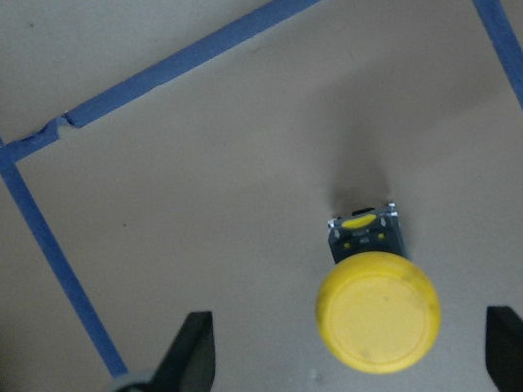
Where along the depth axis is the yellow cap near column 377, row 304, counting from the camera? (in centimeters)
15.5 centimetres
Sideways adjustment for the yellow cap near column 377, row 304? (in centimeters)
1.0 centimetres to the right
